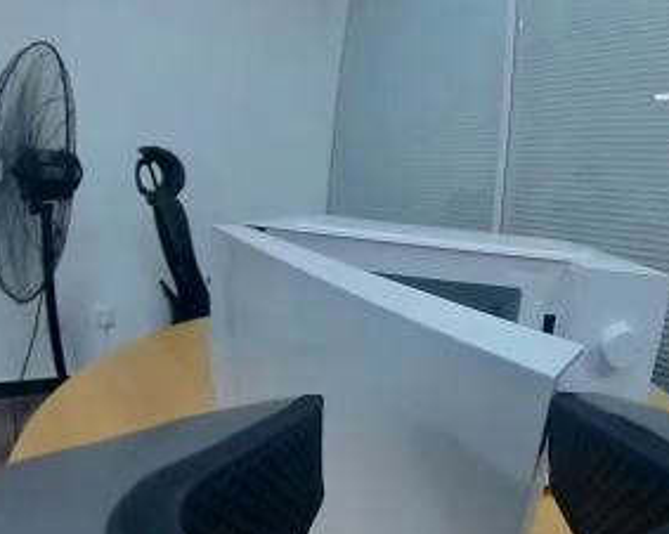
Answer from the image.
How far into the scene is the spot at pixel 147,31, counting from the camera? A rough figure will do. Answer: I'd estimate 149 centimetres.
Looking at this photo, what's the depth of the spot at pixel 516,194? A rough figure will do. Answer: 102 centimetres, roughly.
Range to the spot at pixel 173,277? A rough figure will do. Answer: It's roughly 136 centimetres from the lens.
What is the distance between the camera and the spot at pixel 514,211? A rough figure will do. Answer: 103 centimetres or so.
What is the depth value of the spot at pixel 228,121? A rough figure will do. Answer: Somewhere near 177 centimetres.
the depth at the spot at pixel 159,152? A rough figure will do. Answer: It's 111 centimetres away.
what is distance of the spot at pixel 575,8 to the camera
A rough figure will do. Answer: 75 centimetres from the camera.
